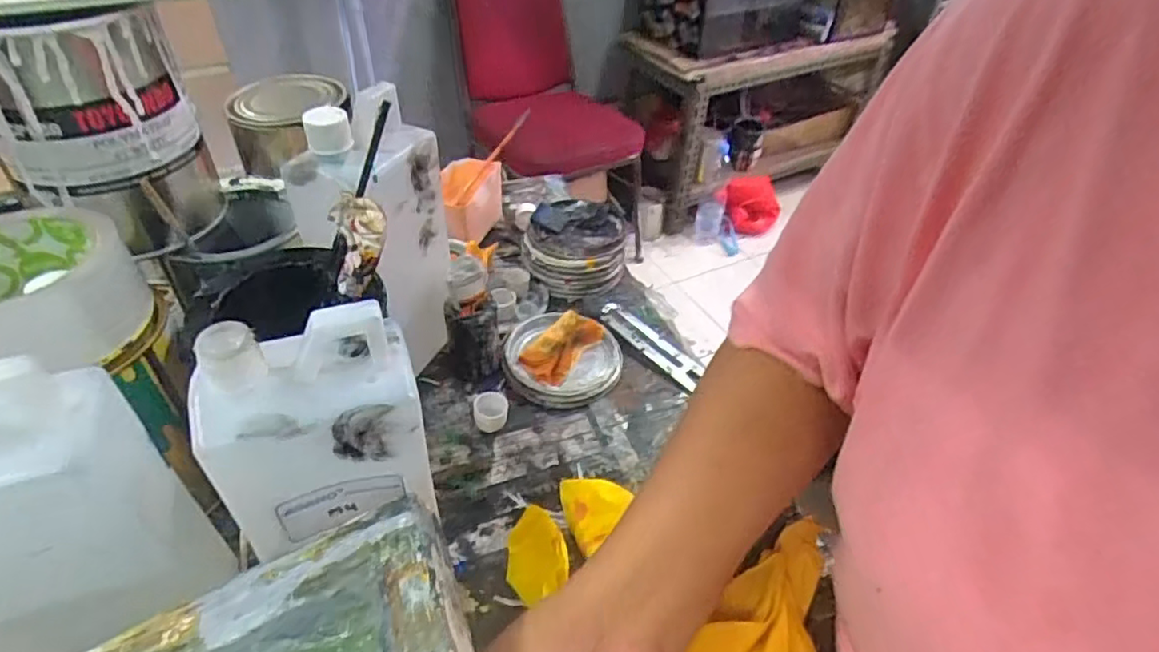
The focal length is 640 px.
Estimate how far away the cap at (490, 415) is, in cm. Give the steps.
Edges: (490, 391), (490, 433)
Real size ≈ 3.4 cm
Size in the image = 433 - 391 = 42 px
Distance = focal length * real size / size in the image = 640 * 3.4 / 42 = 51.8 cm
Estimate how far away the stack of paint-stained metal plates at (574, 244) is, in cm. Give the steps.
Edges: (521, 248), (626, 248)
Real size ≈ 10.8 cm
Size in the image = 626 - 521 = 105 px
Distance = focal length * real size / size in the image = 640 * 10.8 / 105 = 65.8 cm
